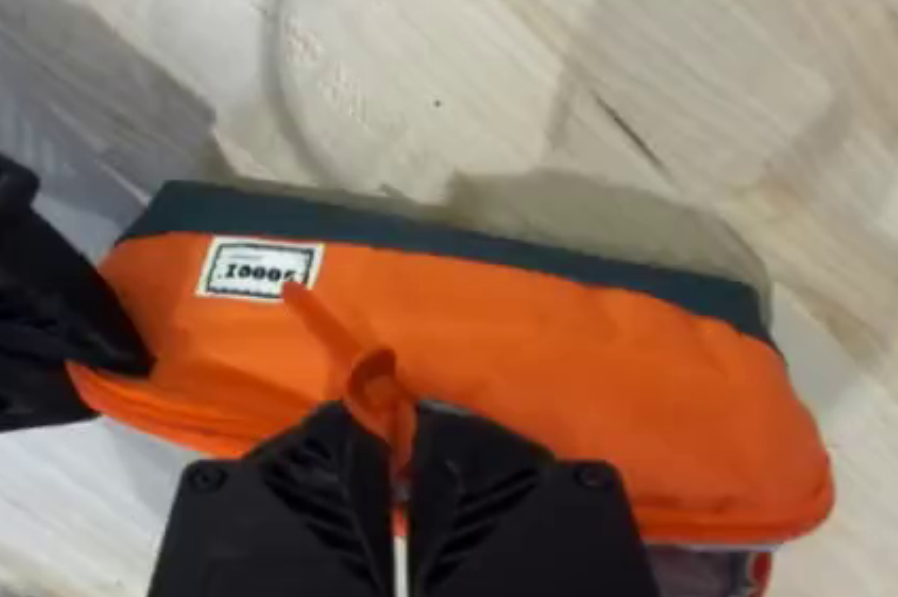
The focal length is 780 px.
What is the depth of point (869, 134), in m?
0.218
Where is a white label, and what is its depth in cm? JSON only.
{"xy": [250, 265], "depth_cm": 23.7}
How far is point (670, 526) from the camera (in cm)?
18.7
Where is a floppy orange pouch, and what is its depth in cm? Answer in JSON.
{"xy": [293, 297], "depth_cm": 21.7}
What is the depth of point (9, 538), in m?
0.420
